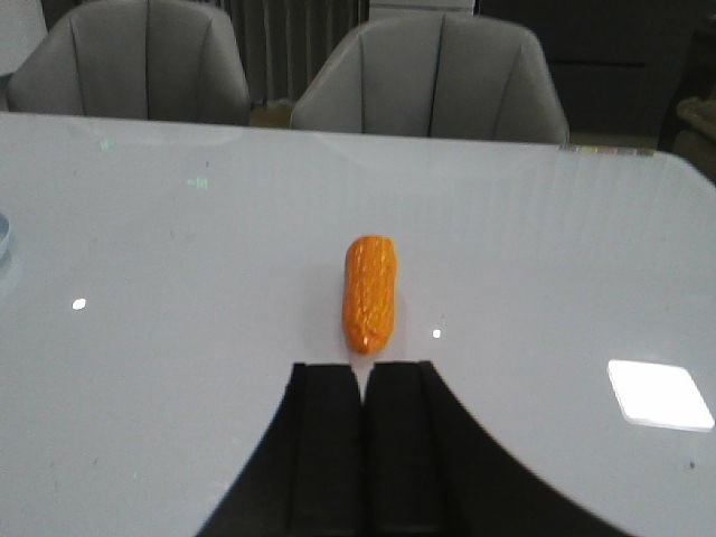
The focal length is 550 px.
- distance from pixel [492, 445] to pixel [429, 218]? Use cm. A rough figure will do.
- ~54cm
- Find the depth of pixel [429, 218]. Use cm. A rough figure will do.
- ~62cm
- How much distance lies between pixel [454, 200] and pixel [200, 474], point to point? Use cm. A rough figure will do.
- ~45cm
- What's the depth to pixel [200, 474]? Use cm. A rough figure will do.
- ~31cm
